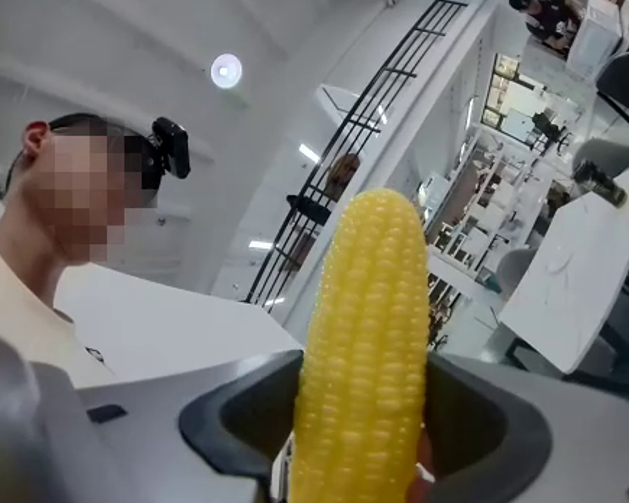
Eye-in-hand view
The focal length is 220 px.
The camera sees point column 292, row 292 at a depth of 3.66m.
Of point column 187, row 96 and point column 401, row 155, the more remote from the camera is point column 187, row 96.
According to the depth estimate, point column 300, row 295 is 3.63m from the camera.
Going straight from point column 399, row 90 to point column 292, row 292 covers 3.82m.
